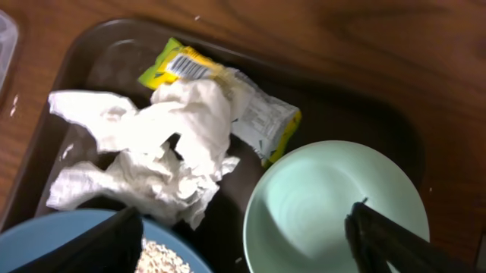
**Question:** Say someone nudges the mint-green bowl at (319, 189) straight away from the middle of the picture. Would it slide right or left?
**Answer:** Right.

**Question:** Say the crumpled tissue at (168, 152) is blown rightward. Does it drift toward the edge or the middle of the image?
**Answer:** The middle.

